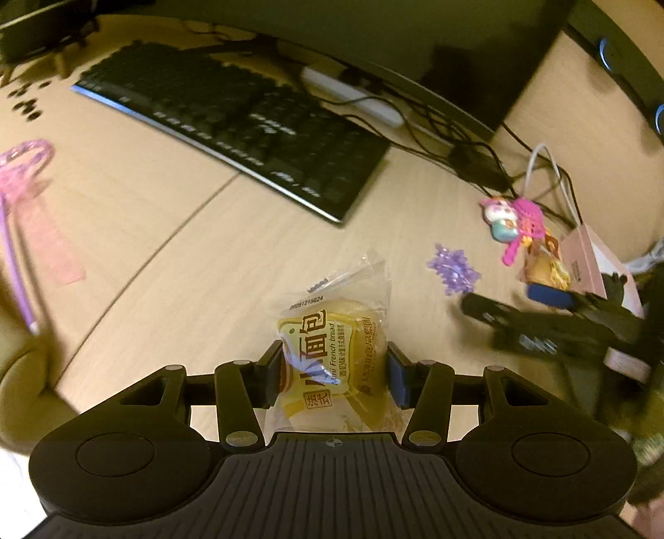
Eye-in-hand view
Query: Compare pixel (484,387) with pixel (416,370): which one is closer to the camera? Answer in a sentence.
Result: Looking at pixel (484,387) and pixel (416,370), what sits nearer the lens is pixel (484,387).
Query: What's the camera depth reading for pixel (102,326), in centimeters? Answer in a sentence.
Result: The scene depth at pixel (102,326) is 15.9 cm.
Query: How distant is pixel (247,226) from pixel (207,295), in centimeters? Answer in a sentence.
Result: The distance separating pixel (207,295) and pixel (247,226) is roughly 6.5 cm.
Query: Tell me how far into the scene pixel (247,226) sits, measured from the camera. I need it in centimeters. Answer in a sentence.
Result: Measured from the camera, pixel (247,226) is 23.3 cm away.
Query: Camera-to-pixel (207,295) range, in centimeters? Answer in a sentence.
Result: The camera sees pixel (207,295) at a depth of 19.6 cm.
Query: Could you work out the distance between pixel (416,370) and pixel (102,326), in centimeters? Answer in a sentence.
Result: distance from pixel (416,370) to pixel (102,326) is roughly 18.9 cm
Query: Give me the direct distance from pixel (484,387) to pixel (202,170). I need it in centimeters. Answer in a sentence.
Result: The distance of pixel (484,387) from pixel (202,170) is about 26.7 cm.
Query: what is distance of pixel (230,399) to the camera
I need it in centimeters. Answer in a sentence.
Result: Relative to the camera, pixel (230,399) sits at a depth of 7.5 cm.
